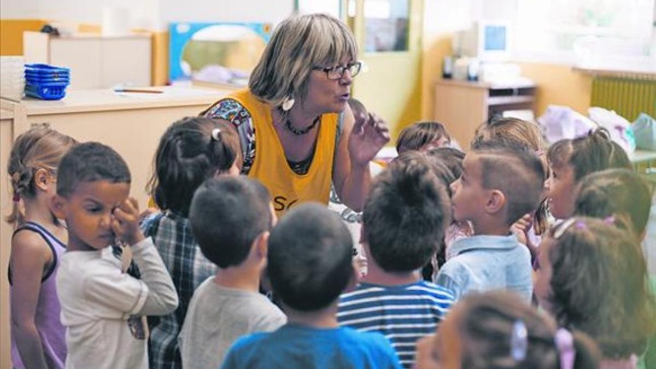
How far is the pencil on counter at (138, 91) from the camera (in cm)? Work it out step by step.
Opposite edges: (113, 90), (164, 91)
Physical span ≈ 18.1 cm
Apparent span = √((164 − 113)² + (91 − 90)²) = 51 px
Focal length ≈ 940 px
Distance from the camera = focal length × physical span ÷ apparent span = 940 × 18.1 ÷ 51 = 333.6 cm
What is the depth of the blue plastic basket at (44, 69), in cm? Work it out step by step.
Opposite edges: (24, 68), (69, 69)
Physical span ≈ 14.2 cm
Apparent span = √((69 − 24)² + (69 − 68)²) = 45 px
Distance from the camera = focal length × physical span ÷ apparent span = 940 × 14.2 ÷ 45 = 296.6 cm
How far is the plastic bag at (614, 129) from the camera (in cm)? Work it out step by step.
Opposite edges: (590, 107), (635, 149)
Physical span ≈ 39.3 cm
Apparent span = √((635 − 590)² + (149 − 107)²) = 62 px
Distance from the camera = focal length × physical span ÷ apparent span = 940 × 39.3 ÷ 62 = 595.8 cm
